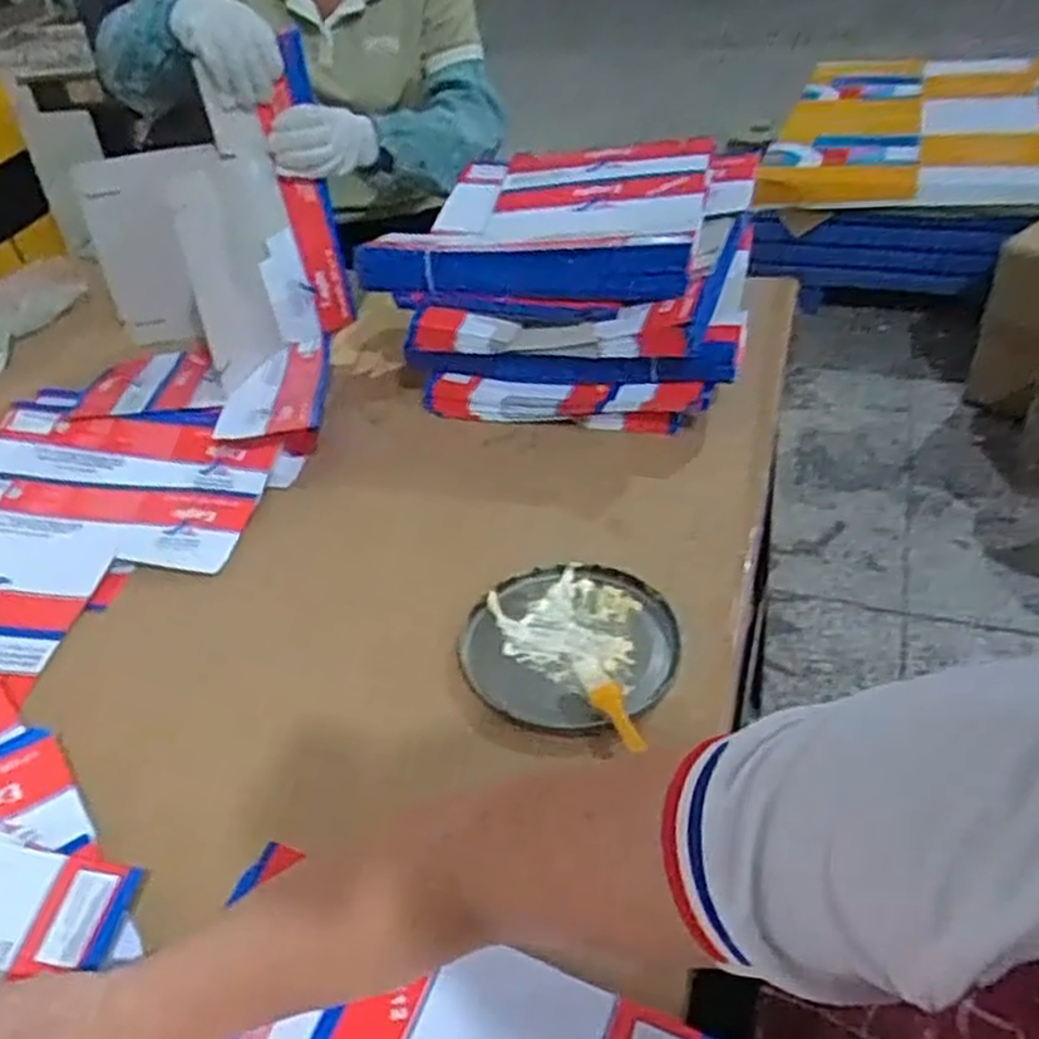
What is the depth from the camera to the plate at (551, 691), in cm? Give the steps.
Opposite edges: (457, 648), (681, 648)
Real span parallel to the image plane ≈ 18.1 cm
Span in pixels = 681 − 457 = 224 px
Focal length ≈ 900 px
Distance = focal length × real span ÷ span in pixels = 900 × 18.1 ÷ 224 = 72.7 cm
